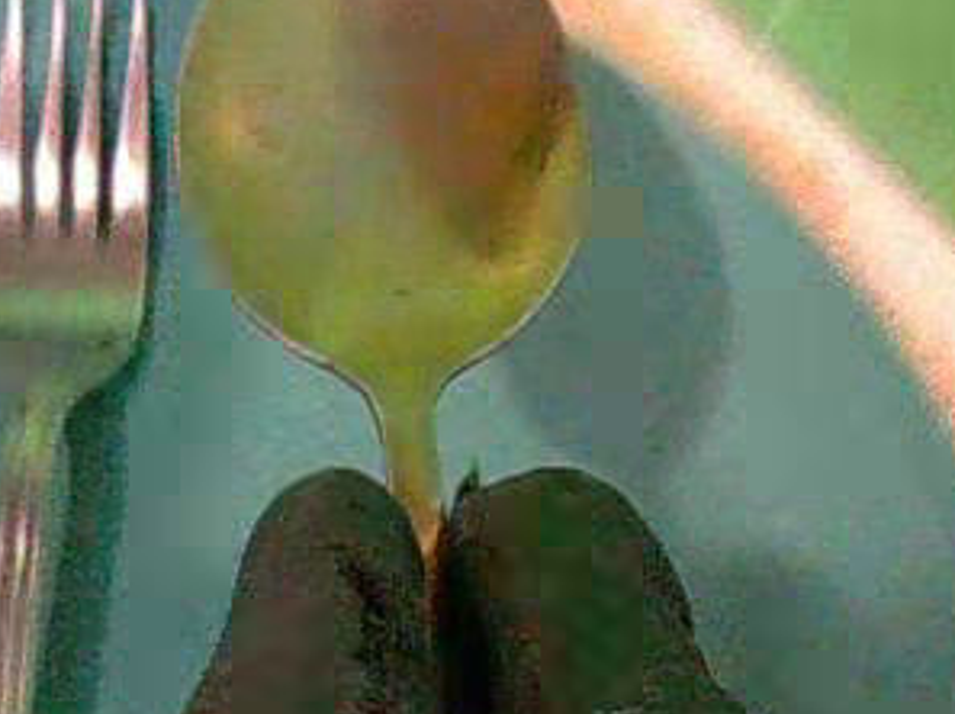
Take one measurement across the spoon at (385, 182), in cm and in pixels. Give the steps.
True size ≈ 4.3 cm
Edges: (234, 298), (566, 45)
Size in the image = sqrt((566 - 234)^2 + (298 - 45)^2) = 417 px
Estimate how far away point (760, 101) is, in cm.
20.7
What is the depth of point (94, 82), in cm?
17.5
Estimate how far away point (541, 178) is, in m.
0.126
